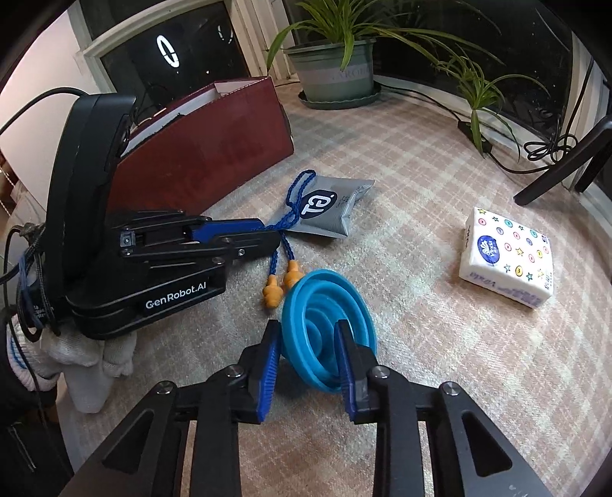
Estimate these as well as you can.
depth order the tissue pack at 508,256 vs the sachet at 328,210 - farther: sachet
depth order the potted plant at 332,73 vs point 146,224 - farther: potted plant at 332,73
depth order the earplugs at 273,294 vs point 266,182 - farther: point 266,182
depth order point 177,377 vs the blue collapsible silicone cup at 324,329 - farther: point 177,377
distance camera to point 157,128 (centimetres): 26.7
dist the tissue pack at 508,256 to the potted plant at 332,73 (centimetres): 33.2
